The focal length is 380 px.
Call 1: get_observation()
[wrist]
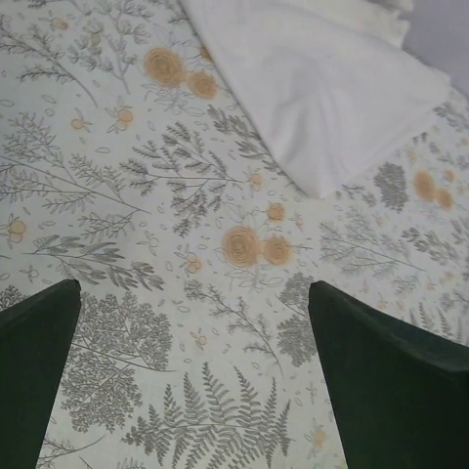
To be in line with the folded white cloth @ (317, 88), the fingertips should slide 5.1 in right.
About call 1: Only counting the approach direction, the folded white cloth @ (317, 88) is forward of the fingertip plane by 12.1 in.
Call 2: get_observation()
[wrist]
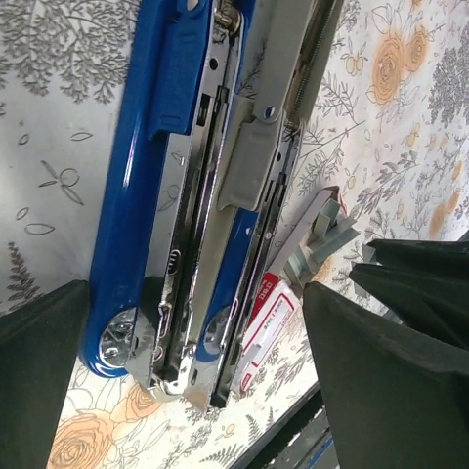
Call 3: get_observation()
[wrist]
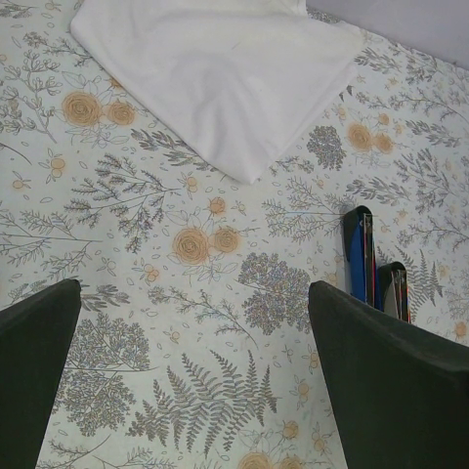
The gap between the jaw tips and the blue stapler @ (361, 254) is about 13.8 in.
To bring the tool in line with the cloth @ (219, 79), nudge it right.
